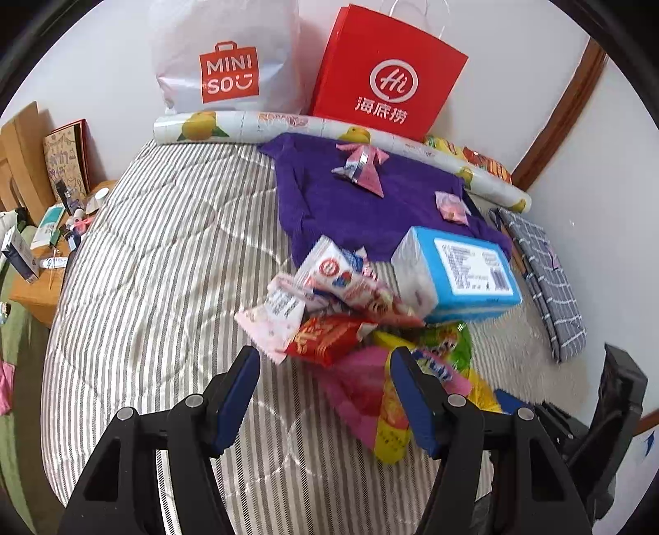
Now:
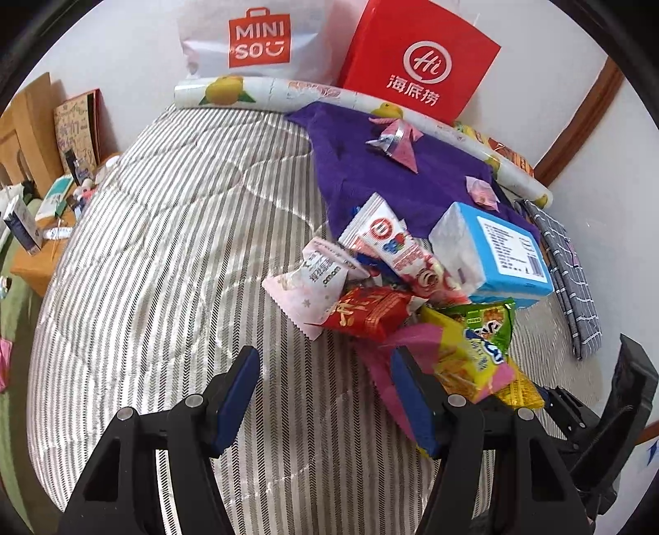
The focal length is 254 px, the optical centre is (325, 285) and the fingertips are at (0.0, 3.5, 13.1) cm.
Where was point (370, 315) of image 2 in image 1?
[319, 345]
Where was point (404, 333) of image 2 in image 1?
[353, 357]
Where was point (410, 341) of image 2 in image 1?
[360, 364]
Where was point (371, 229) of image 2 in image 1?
[320, 268]
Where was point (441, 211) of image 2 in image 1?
[400, 236]
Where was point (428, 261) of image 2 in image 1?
[376, 293]
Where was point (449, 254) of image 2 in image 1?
[407, 278]
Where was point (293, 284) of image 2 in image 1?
[258, 317]
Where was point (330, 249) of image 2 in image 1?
[292, 283]
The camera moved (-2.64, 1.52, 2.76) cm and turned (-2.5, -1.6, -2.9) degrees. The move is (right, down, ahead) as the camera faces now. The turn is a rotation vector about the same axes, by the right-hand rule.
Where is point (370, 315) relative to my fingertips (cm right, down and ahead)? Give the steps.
Match in image 1: (319, 345)
Lens distortion: small
Corrected for the turn = (319, 345) rotated by (2.5, 1.6, 2.9) degrees = (323, 333)
Parallax in x = 323 - 370 = -47 px
Pixels from centre = 323 - 325 = -2 px
Depth = (focal length * move right - pixels from centre * move ahead) / parallax = (254 * (-2.64) - (-2) * 2.76) / (-47) = (-670.56 - (-5.52)) / (-47) = -665.04 / (-47) = 14.1 cm
Right of the camera = (x - centre x) * depth / focal length = (370 - 325) * 14.1 / 254 = 2.5 cm
Down from the camera = (y - centre y) * depth / focal length = (315 - 285) * 14.1 / 254 = 1.7 cm
Offset = (right, down, depth) - fingertips = (2.5, 1.7, 14.1) - (0.0, 3.5, 13.1) = (2.5, -1.8, 1.0) cm
Is that point where the fingertips would close? maybe
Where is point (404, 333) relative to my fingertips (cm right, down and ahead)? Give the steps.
Match in image 1: (353, 357)
Lens distortion: small
Corrected for the turn = (353, 357) rotated by (2.5, 1.6, 2.9) degrees = (356, 347)
Parallax in x = 356 - 404 = -48 px
Pixels from centre = 356 - 325 = 31 px
Depth = (focal length * move right - pixels from centre * move ahead) / parallax = (254 * (-2.64) - 31 * 2.76) / (-48) = (-670.56 - 85.56) / (-48) = -756.12 / (-48) = 15.8 cm
Right of the camera ~ 5.2 cm
Down from the camera ~ 3.1 cm
Offset = (right, down, depth) - fingertips = (5.2, 3.1, 15.8) - (0.0, 3.5, 13.1) = (5.2, -0.4, 2.7) cm
Is that point where the fingertips would close? no
